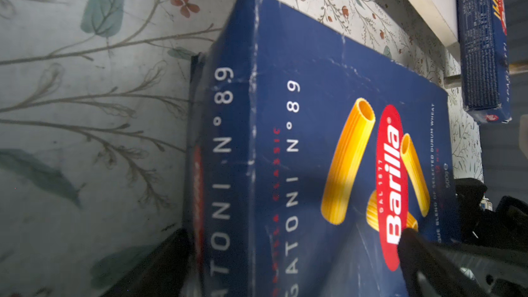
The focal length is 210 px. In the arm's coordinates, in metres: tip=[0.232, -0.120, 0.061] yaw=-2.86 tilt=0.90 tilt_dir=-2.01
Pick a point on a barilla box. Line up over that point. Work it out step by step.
Barilla box: pixel (482, 29)
Going straight down, the gripper lands at: (292, 242)
Gap right in the image: about 0.253 m
Gap up in the image: about 0.169 m
Image right, in the arm's axes = (cos(yaw), sin(yaw)) = (cos(-2.86), sin(-2.86)) = (-0.961, -0.278)
Image up, in the arm's axes = (-sin(yaw), cos(yaw)) = (0.278, -0.961)
Move = gap right * image right + gap up * image up = 0.253 * (-0.961, -0.278) + 0.169 * (0.278, -0.961) = (-0.196, -0.233) m
Goal = tip + move = (0.232, -0.120) + (-0.196, -0.233) = (0.036, -0.353) m
Distance to move = sqrt((-0.196)^2 + (-0.233)^2) = 0.304 m
Lined up before the move (within 0.02 m)? 0.304 >= 0.02, so no
